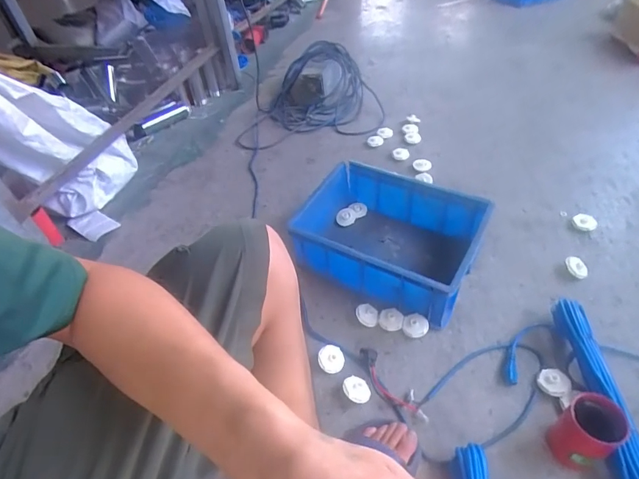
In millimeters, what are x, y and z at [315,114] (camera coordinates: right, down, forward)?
(-16, -482, 1578)

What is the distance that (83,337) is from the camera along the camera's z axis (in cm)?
34.1

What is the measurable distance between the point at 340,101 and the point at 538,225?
3.341 feet

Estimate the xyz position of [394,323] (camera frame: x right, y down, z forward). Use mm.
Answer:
(162, 184, 888)

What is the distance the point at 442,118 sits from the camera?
1.49 metres

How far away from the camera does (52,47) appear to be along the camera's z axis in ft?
6.89

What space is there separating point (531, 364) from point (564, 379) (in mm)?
62

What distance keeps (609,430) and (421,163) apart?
34.19 inches

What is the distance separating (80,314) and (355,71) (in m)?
1.55

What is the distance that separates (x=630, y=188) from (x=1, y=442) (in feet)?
4.91

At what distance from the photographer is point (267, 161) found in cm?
142.3

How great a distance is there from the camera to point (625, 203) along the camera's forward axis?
115.9cm

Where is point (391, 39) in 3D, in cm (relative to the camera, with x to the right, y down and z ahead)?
(41.3, -115.3, 235.9)

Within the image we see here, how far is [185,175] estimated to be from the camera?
142.2 centimetres

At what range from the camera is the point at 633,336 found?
83.8 centimetres

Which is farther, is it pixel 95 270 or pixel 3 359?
pixel 3 359

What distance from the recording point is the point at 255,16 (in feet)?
7.76

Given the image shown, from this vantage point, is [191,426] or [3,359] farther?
[3,359]

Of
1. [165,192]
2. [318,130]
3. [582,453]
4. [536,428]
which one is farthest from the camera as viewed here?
[318,130]

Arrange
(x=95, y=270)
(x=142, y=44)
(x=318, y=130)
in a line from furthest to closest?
(x=142, y=44) → (x=318, y=130) → (x=95, y=270)

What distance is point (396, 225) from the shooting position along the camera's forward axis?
3.632 ft

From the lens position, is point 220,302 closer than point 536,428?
Yes

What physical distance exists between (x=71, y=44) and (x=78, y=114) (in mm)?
1218
